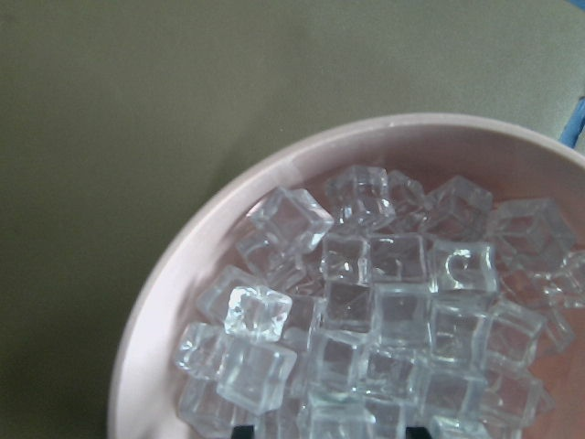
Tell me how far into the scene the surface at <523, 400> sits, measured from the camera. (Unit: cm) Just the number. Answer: 17.8
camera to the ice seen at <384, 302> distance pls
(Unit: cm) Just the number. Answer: 17.4
